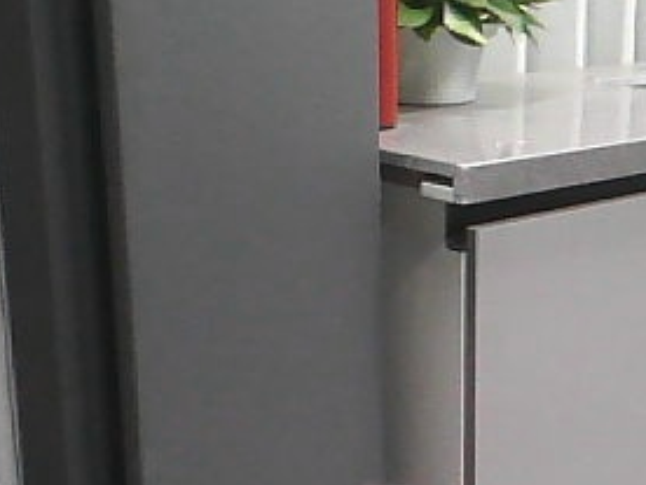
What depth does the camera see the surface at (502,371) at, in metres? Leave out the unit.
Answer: 1.220
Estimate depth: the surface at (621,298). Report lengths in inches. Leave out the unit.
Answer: 52.8
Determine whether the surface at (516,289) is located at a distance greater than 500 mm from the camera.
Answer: Yes.
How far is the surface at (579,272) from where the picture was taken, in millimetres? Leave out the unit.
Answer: 1286
